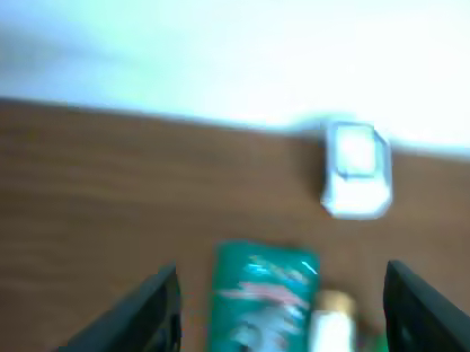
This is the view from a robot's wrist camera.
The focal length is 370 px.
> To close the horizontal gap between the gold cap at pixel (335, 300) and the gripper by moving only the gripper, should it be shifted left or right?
Right
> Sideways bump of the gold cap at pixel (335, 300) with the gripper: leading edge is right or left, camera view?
Right
